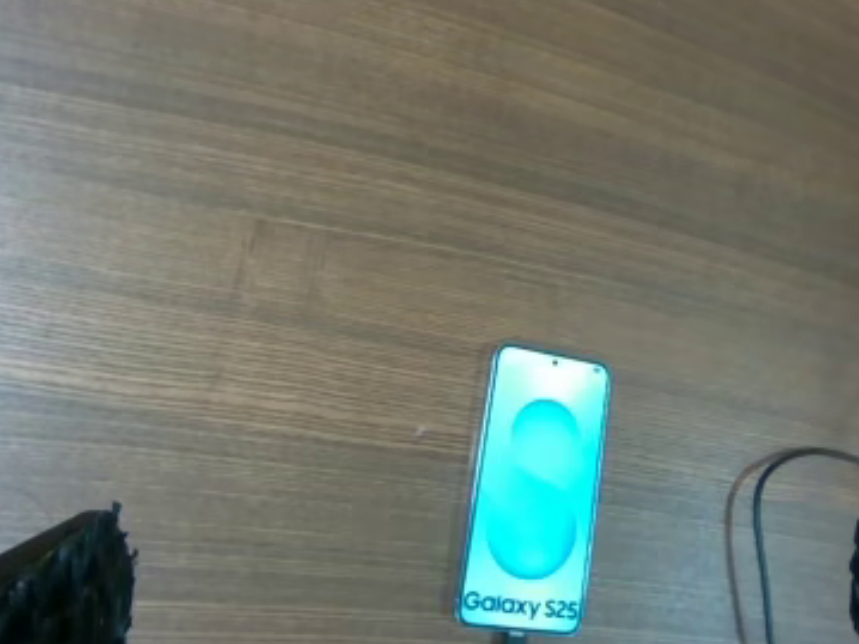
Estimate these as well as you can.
Quick check: fingertips to the phone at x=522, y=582, along the approach axis, how far?
(A) 22.3 cm (B) 33.8 cm
-> (A) 22.3 cm
Find the gripper displacement, left-right and up-down in the camera view, that aligns it with the phone.
(A) right 0.9 cm, then down 24.5 cm (B) right 0.9 cm, then up 24.5 cm
-> (A) right 0.9 cm, then down 24.5 cm
